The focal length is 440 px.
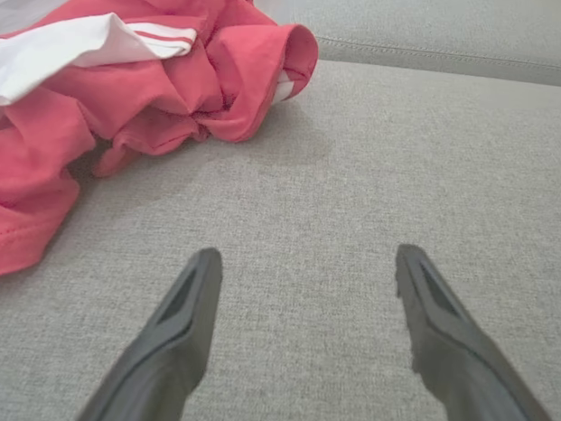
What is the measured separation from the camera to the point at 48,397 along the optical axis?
157 millimetres

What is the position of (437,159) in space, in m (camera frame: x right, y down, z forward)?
(0.097, -0.032, 0.268)

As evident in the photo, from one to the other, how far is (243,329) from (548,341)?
0.13 meters

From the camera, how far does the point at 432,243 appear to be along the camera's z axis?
0.21 m

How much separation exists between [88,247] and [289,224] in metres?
0.09

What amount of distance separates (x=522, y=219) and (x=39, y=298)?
9.27 inches

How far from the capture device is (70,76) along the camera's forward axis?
208 millimetres

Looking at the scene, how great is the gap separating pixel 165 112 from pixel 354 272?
0.14 meters

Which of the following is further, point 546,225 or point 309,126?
point 309,126

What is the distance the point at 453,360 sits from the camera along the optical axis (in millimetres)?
73

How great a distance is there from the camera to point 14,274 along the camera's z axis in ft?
0.64

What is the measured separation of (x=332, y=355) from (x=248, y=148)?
141mm

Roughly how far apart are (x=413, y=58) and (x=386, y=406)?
0.50 metres

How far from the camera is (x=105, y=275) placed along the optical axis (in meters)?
0.20

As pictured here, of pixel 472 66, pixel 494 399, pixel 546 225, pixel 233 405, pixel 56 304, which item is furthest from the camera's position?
pixel 472 66

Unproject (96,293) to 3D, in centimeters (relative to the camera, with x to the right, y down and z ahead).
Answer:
(-7.7, 3.5, 18.8)

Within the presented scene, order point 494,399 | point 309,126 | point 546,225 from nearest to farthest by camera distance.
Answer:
1. point 494,399
2. point 546,225
3. point 309,126

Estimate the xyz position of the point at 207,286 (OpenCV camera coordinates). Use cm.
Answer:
(-1.5, 1.6, 9.2)

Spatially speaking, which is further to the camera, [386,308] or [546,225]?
[546,225]

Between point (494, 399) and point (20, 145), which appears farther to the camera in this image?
point (20, 145)

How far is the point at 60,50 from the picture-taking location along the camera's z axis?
0.21m

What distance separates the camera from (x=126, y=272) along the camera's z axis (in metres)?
0.20

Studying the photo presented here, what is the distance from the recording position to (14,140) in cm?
20.0
